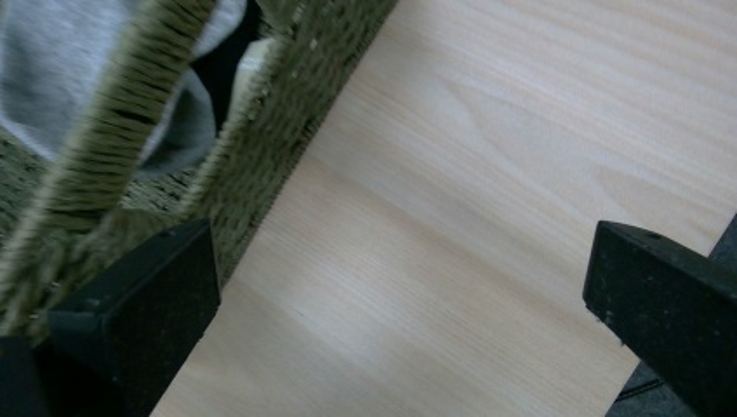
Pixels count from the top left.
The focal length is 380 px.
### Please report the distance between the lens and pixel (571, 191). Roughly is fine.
About 0.18 m

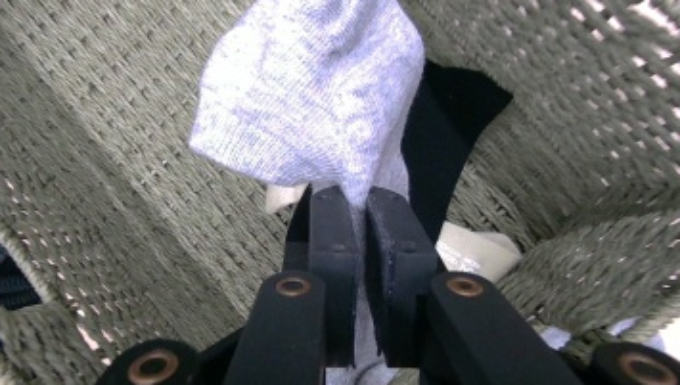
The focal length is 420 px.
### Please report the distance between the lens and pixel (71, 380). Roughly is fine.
About 0.16 m

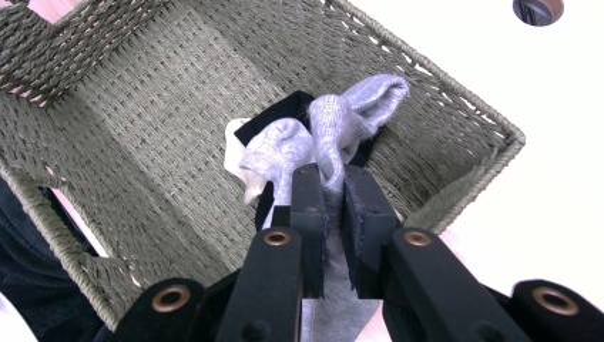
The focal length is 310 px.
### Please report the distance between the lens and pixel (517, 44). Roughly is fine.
About 0.32 m

